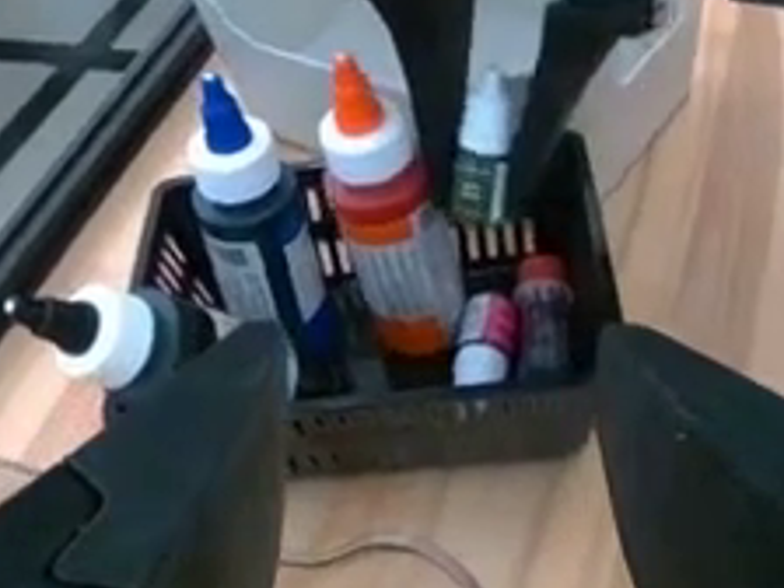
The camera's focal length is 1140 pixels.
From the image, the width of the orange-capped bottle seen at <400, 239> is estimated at 3.0 cm.
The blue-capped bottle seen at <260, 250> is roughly 3.3 cm across.
